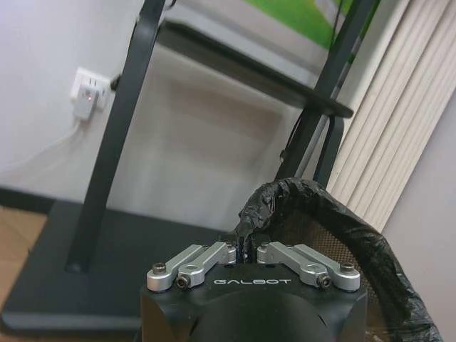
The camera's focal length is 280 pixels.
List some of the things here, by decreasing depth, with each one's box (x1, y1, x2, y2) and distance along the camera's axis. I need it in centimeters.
1. white vertical blind: [328, 0, 456, 231]; 87.9 cm
2. white plug adapter: [73, 84, 99, 121]; 72.9 cm
3. black metal stand: [1, 0, 373, 334]; 55.1 cm

